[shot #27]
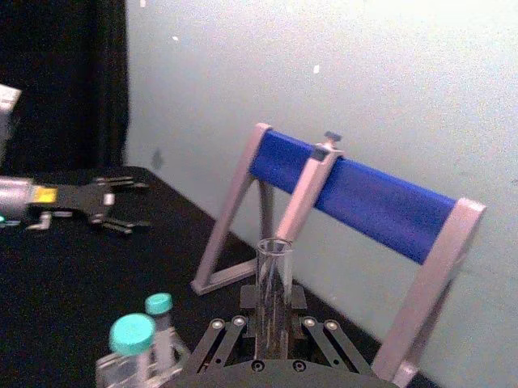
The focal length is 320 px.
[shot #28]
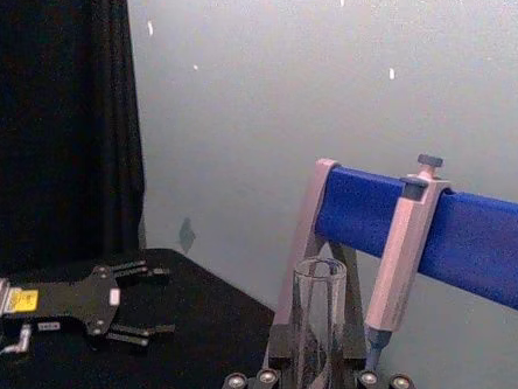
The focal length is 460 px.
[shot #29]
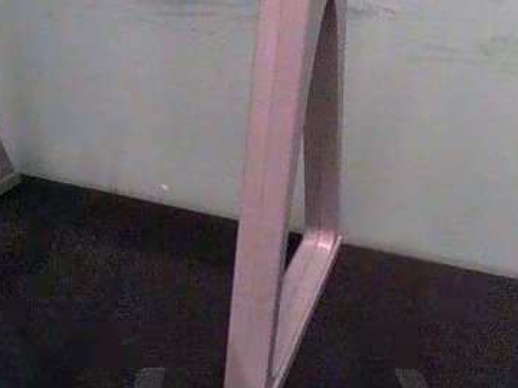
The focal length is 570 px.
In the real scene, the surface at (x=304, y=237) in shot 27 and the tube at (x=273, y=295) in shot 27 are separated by forty-four centimetres, point to point.
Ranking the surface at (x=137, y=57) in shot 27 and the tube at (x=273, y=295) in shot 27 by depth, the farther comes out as the surface at (x=137, y=57) in shot 27.
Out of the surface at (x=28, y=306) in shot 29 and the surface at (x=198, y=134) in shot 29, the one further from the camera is the surface at (x=198, y=134) in shot 29.
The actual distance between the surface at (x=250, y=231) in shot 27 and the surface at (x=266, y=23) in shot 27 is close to forty centimetres.
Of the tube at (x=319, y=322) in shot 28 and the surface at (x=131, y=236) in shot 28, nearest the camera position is the tube at (x=319, y=322) in shot 28.
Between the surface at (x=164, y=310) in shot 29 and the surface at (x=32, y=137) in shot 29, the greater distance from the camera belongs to the surface at (x=32, y=137) in shot 29.
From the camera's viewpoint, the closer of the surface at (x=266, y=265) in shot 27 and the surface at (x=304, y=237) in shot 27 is the surface at (x=266, y=265) in shot 27.
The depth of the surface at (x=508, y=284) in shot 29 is thirty-eight centimetres.
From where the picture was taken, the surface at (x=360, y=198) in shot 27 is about thirty-five centimetres away.
